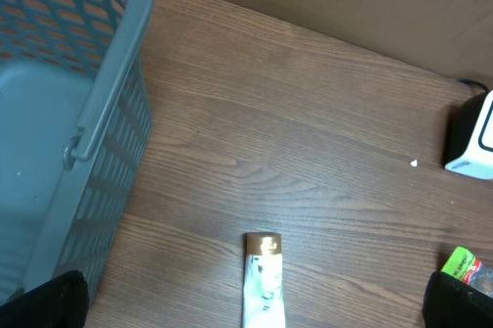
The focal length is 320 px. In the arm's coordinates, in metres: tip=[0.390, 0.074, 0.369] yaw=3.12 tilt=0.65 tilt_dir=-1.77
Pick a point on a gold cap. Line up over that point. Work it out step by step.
Gold cap: pixel (262, 243)
Where the gripper would land: (214, 246)
Gap right in the picture ≈ 0.063 m
Gap up in the picture ≈ 0.006 m
Picture right, in the arm's axes = (cos(yaw), sin(yaw)) = (cos(3.12), sin(3.12)) = (-1.000, 0.022)
Picture up, in the arm's axes = (-sin(yaw), cos(yaw)) = (-0.022, -1.000)
Move = gap right × picture right + gap up × picture up = 0.063 × (-1.000, 0.022) + 0.006 × (-0.022, -1.000) = (-0.063, -0.005) m
Goal = tip + move = (0.390, 0.074) + (-0.063, -0.005) = (0.327, 0.069) m
Length of the move = √((-0.063)² + (-0.005)²) = 0.063 m
Lined up already (within 0.02 m)? 0.063 ≥ 0.02, so no
